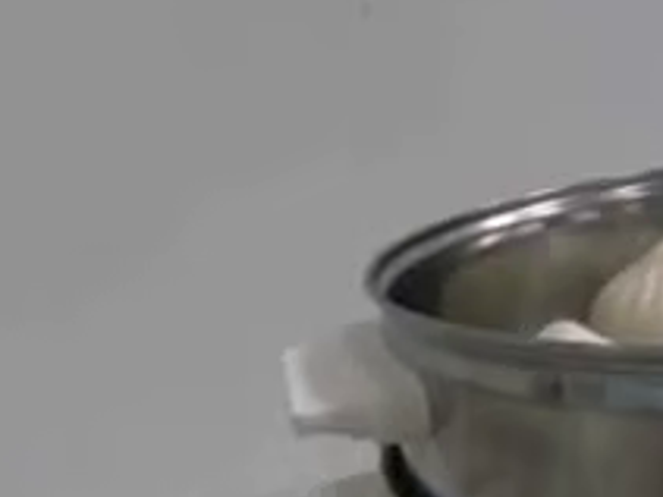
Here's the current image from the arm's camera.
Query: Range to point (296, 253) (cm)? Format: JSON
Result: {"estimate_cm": 68.9}
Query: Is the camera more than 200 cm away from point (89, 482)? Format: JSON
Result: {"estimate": false}
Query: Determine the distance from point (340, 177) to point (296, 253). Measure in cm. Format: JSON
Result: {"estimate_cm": 5.7}
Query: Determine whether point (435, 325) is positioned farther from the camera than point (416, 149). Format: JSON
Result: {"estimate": false}
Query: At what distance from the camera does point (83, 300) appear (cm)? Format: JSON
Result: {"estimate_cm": 67.0}
